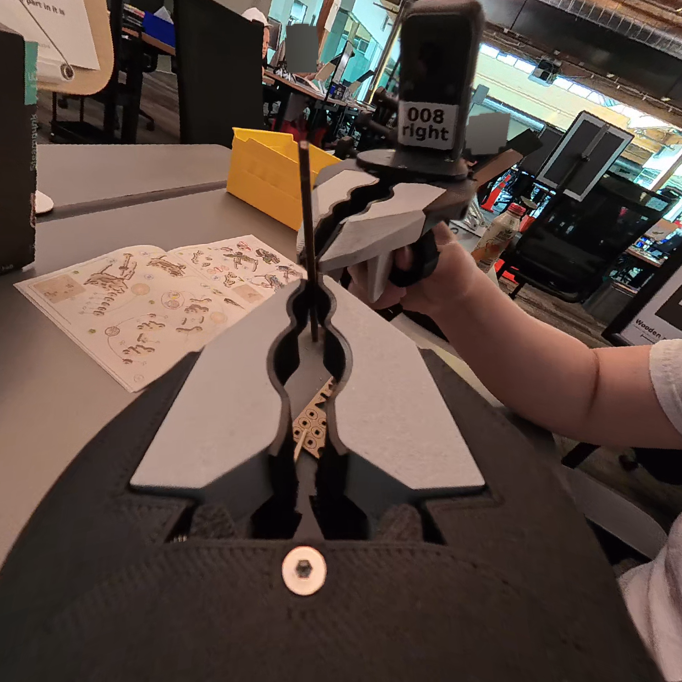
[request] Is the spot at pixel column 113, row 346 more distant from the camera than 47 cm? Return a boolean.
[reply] false
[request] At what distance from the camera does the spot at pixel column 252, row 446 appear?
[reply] approximately 7.2 cm
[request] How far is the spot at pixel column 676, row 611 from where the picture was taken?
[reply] approximately 32.9 cm
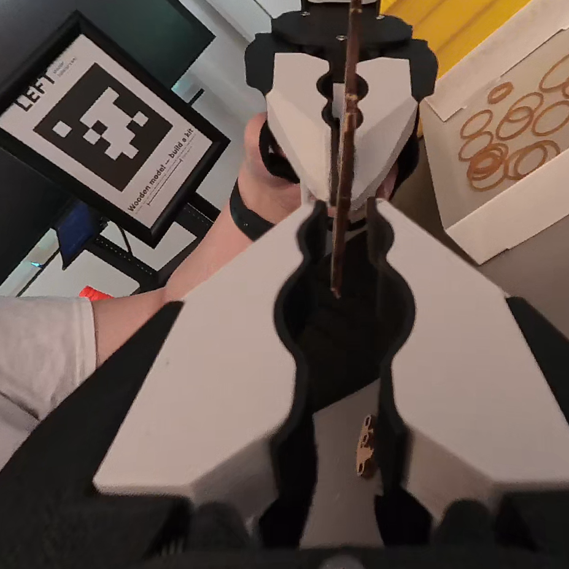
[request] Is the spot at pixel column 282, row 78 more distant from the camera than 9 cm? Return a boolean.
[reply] true
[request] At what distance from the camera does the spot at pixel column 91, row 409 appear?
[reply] approximately 8.0 cm
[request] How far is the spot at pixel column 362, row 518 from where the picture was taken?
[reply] approximately 23.9 cm
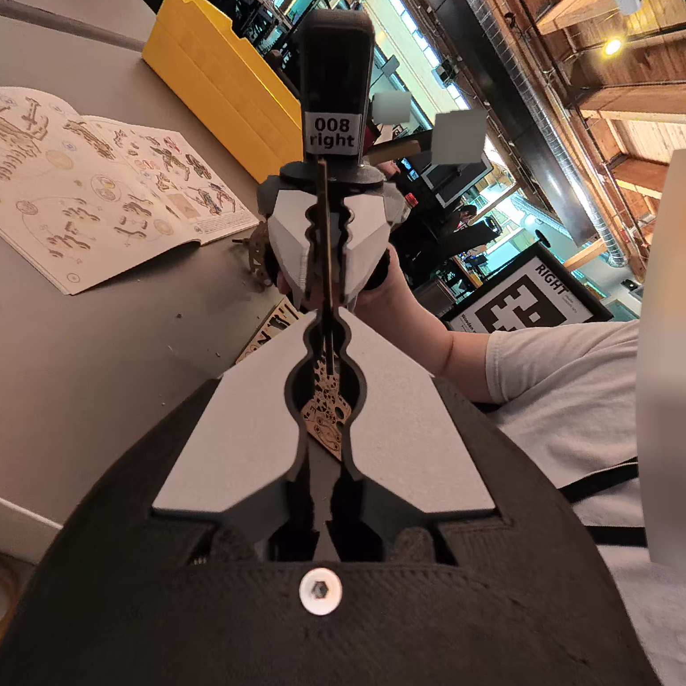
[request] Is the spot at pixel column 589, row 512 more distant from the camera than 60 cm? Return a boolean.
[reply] false
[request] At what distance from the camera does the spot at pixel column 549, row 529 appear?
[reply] approximately 6.2 cm
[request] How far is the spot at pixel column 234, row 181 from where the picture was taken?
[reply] approximately 47.9 cm
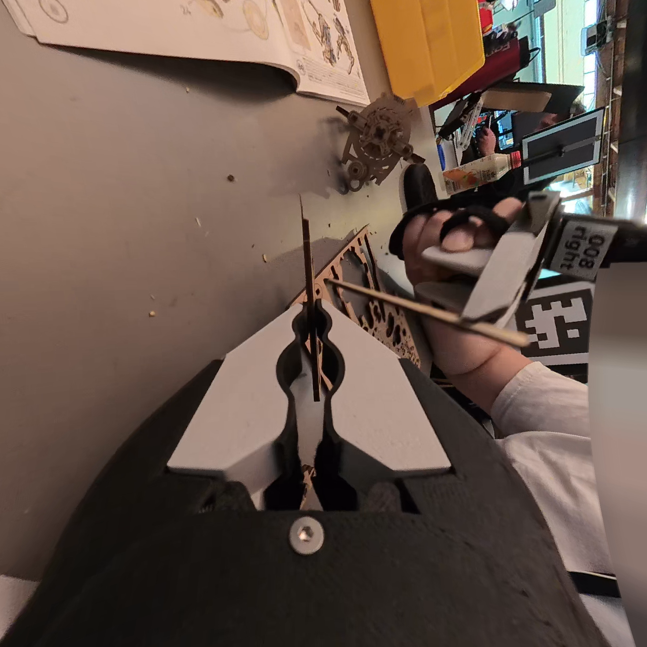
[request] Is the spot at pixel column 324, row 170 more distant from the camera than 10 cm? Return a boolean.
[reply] true
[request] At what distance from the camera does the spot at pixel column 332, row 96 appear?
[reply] approximately 23.5 cm
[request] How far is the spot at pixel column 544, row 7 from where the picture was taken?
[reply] approximately 447.1 cm
